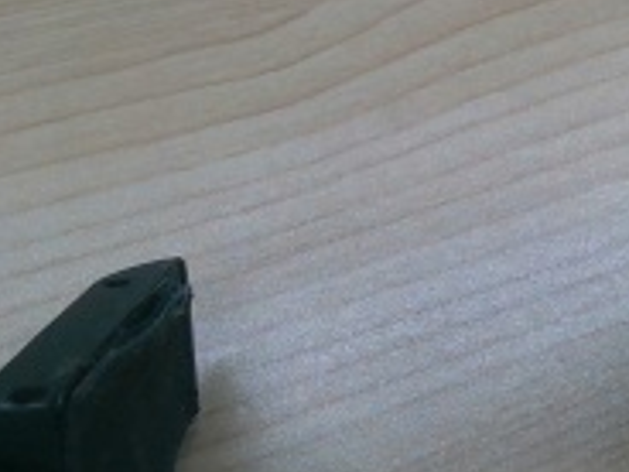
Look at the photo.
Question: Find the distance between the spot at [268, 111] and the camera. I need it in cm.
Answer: Close to 13.9 cm.

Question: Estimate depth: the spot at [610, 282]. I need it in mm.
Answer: It's about 117 mm away.

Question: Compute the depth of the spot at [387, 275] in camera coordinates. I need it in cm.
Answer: Looks like 12.0 cm.

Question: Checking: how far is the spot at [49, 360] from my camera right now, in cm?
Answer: The depth is 7.1 cm.

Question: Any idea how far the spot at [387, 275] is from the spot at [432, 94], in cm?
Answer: approx 3.9 cm

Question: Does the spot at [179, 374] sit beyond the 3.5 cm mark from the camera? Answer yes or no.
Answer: yes

